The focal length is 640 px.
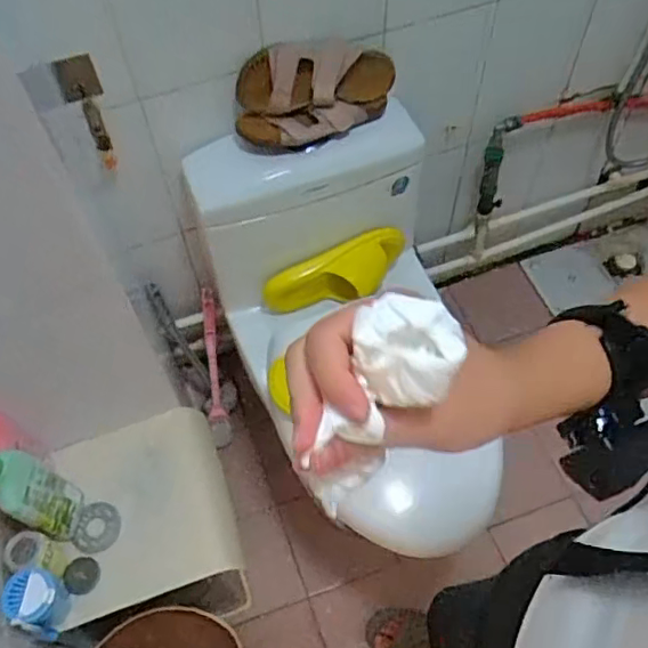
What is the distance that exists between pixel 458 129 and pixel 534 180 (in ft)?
0.931

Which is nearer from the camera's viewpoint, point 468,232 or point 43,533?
point 43,533

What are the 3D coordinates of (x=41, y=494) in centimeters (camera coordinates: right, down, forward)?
(-41.4, 25.0, 91.0)

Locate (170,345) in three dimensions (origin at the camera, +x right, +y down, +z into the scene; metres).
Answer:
(-0.324, 0.045, 1.330)

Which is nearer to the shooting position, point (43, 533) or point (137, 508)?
point (43, 533)

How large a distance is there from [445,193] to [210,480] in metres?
0.747

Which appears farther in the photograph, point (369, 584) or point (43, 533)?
point (369, 584)

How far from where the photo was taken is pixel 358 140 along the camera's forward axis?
1021mm

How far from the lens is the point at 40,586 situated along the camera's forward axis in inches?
33.89

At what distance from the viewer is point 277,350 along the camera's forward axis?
1118mm

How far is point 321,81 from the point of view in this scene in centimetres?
94.9

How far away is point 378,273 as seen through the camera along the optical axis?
1146 millimetres

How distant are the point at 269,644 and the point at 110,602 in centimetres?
37.2

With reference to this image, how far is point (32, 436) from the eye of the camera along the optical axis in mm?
1017

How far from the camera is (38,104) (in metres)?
0.857

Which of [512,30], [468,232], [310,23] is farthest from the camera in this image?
[468,232]

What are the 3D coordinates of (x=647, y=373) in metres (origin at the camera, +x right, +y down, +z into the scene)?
(0.175, 0.027, 0.353)

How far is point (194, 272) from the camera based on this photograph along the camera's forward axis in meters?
1.225

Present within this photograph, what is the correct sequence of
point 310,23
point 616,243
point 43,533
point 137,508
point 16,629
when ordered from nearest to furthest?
point 16,629, point 43,533, point 137,508, point 310,23, point 616,243

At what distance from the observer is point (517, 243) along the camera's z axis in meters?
1.577

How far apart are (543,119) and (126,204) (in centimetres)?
82.3

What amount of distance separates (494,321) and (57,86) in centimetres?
108.9

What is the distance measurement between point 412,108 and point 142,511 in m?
0.910
